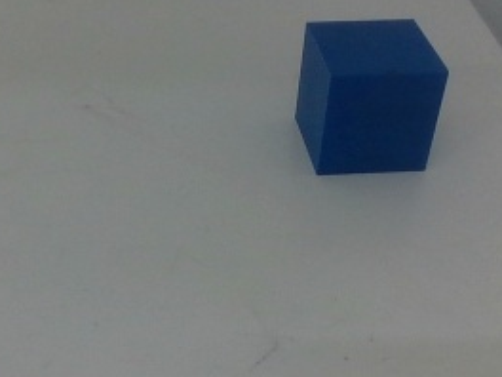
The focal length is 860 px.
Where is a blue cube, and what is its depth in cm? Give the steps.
Pixel: (367, 94)
Edges: (371, 21), (371, 172)
Size in pixels = 172 - 21 = 151 px
Physical size ≈ 6.7 cm
Depth = focal length · physical size / size in pixels = 860 · 6.7 / 151 = 38.2 cm
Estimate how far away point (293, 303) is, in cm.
32.2
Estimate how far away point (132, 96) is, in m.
0.44
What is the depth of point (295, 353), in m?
0.30
